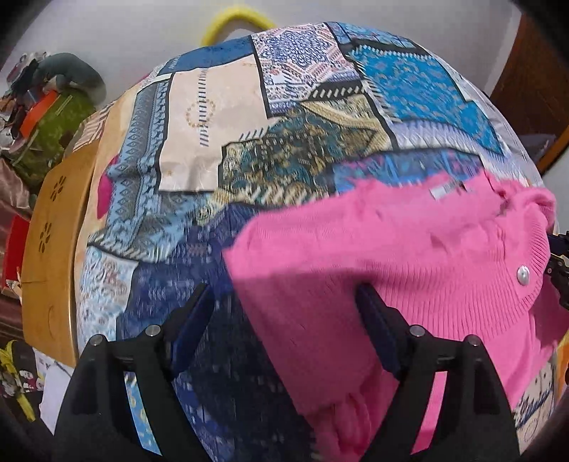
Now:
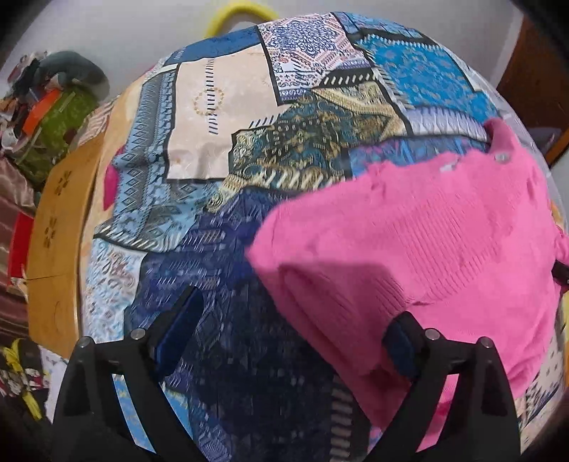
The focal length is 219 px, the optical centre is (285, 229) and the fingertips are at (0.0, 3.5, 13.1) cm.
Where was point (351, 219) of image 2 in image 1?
[328, 235]
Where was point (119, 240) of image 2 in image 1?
[112, 249]
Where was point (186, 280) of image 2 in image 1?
[174, 291]
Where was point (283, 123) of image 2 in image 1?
[271, 137]
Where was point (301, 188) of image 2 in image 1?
[285, 204]
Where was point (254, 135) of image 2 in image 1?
[243, 148]
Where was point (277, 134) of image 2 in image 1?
[265, 148]
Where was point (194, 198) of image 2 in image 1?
[184, 210]
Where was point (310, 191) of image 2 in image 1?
[293, 207]
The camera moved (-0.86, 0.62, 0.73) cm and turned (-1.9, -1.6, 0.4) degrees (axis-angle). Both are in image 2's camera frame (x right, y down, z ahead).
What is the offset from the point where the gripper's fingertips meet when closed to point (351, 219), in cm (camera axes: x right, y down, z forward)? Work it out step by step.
Same point in image 1: (328, 235)
Lens distortion: too large to triangulate
Depth ≈ 12.9 cm
Right of the camera ≈ 4.1 cm
Down from the camera ≈ -0.6 cm
From the fingertips = (right, down, depth) - fingertips = (4.1, -0.6, 12.9) - (0.0, 3.5, 13.1) = (4.1, -4.1, -0.2) cm
Between the fingers? no
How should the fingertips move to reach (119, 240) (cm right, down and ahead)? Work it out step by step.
Same point in image 1: (112, 249)
Lens distortion: too large to triangulate
Depth ≈ 20.1 cm
Right of the camera ≈ -19.3 cm
Down from the camera ≈ 1.3 cm
From the fingertips = (right, down, depth) - fingertips = (-19.3, 1.3, 20.1) - (0.0, 3.5, 13.1) = (-19.3, -2.2, 7.0) cm
Between the fingers? no
